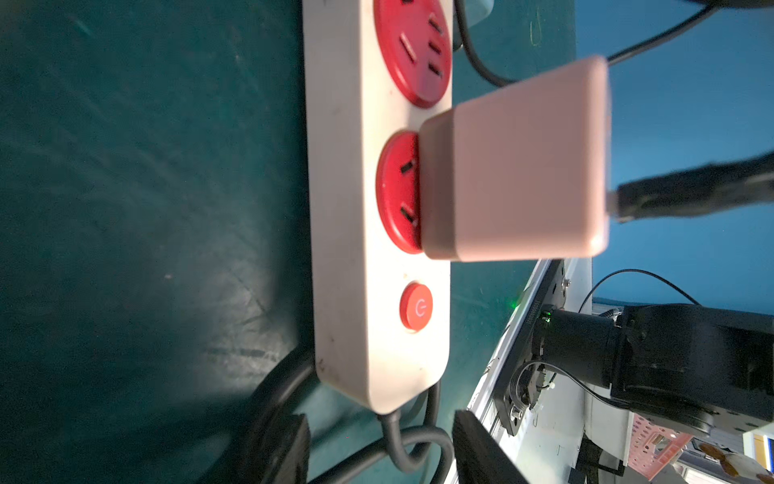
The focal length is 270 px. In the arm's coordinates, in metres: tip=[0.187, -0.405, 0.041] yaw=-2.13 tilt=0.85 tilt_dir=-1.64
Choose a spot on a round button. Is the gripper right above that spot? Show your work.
Round button: pixel (417, 298)
Spot straight below the gripper: (382, 411)
Gap right in the image ≈ 0.008 m
Gap up in the image ≈ 0.038 m
Image right, in the arm's axes = (cos(yaw), sin(yaw)) = (cos(-2.13), sin(-2.13)) = (-0.531, -0.848)
Image up, in the arm's axes = (-sin(yaw), cos(yaw)) = (0.848, -0.531)
Move = gap right · image right + gap up · image up = 0.008 · (-0.531, -0.848) + 0.038 · (0.848, -0.531) = (0.028, -0.027) m
Goal = tip + move = (0.187, -0.405) + (0.028, -0.027) = (0.215, -0.432) m
Length of the move = √(0.028² + (-0.027)²) = 0.039 m
Lined up (within 0.02 m)? 0.039 ≥ 0.02, so no
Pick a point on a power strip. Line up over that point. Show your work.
Power strip: pixel (377, 47)
Spot straight below the gripper: (382, 411)
Gap right in the image ≈ -0.008 m
Gap up in the image ≈ 0.106 m
Image right, in the arm's axes = (cos(yaw), sin(yaw)) = (cos(-2.13), sin(-2.13)) = (-0.531, -0.848)
Image up, in the arm's axes = (-sin(yaw), cos(yaw)) = (0.848, -0.531)
Move = gap right · image right + gap up · image up = -0.008 · (-0.531, -0.848) + 0.106 · (0.848, -0.531) = (0.094, -0.050) m
Goal = tip + move = (0.187, -0.405) + (0.094, -0.050) = (0.281, -0.455) m
Length of the move = √(0.094² + (-0.050)²) = 0.106 m
Already lined up (within 0.02 m)? 0.106 ≥ 0.02, so no
